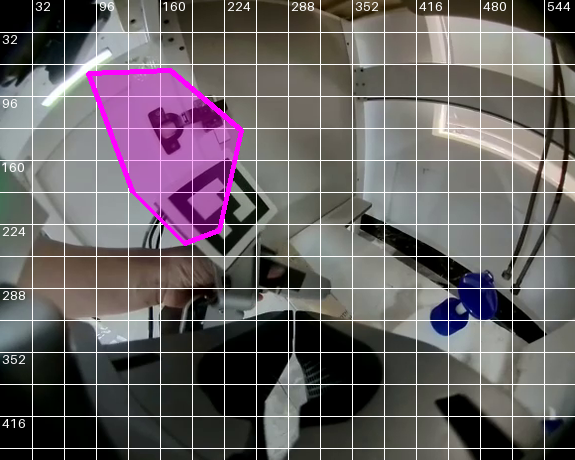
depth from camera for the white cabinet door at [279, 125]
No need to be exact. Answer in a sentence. The photo places the white cabinet door at [279, 125] at a depth of 24 cm.
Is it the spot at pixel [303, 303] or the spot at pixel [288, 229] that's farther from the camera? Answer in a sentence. From the camera's viewpoint, the farther of the spot at pixel [303, 303] and the spot at pixel [288, 229] is the spot at pixel [288, 229].
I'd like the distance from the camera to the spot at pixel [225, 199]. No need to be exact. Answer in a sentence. Seen from the camera, the spot at pixel [225, 199] lies at a depth of 10 cm.
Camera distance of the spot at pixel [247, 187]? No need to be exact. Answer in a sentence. In this image, the depth of the spot at pixel [247, 187] is roughly 11 cm.
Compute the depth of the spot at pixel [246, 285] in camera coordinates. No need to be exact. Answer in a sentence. The estimated depth of the spot at pixel [246, 285] from the camera is 10 cm.
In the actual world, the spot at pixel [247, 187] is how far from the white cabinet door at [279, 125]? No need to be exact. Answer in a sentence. The distance of the spot at pixel [247, 187] from the white cabinet door at [279, 125] is about 21 cm.
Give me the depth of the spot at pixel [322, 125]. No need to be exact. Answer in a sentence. The spot at pixel [322, 125] is at a depth of 29 cm.
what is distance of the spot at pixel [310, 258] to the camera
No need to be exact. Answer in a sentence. In this image, the depth of the spot at pixel [310, 258] is roughly 32 cm.
